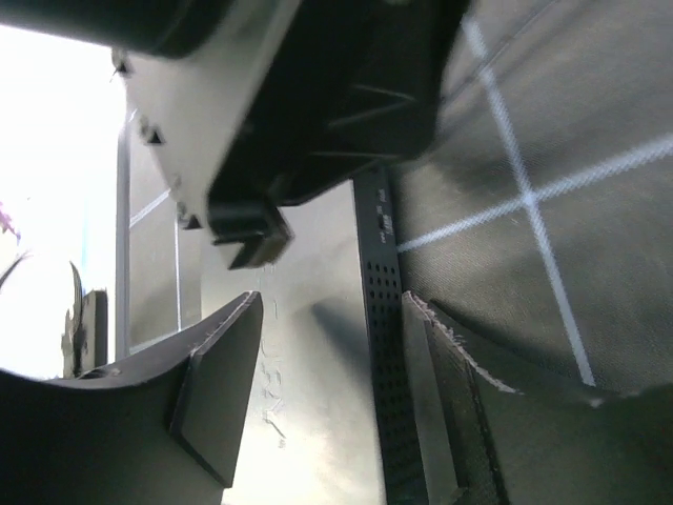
[request] Measure how much further back the spot at pixel (54,129) is relative to the spot at pixel (103,228). I need it in meters.
[reply] Just about 0.105 metres.
[request] Measure how much further back the spot at pixel (7,246) is relative to the spot at pixel (270,248). I need it in meters.
[reply] Just about 0.496 metres.
[request] Measure how much further back the spot at pixel (459,189) is relative to the spot at pixel (160,143). I need it in meters.
[reply] Just about 0.076 metres.
[request] Estimate depth: the spot at pixel (291,462). I need it in meters.
[reply] I'd estimate 0.150 metres.
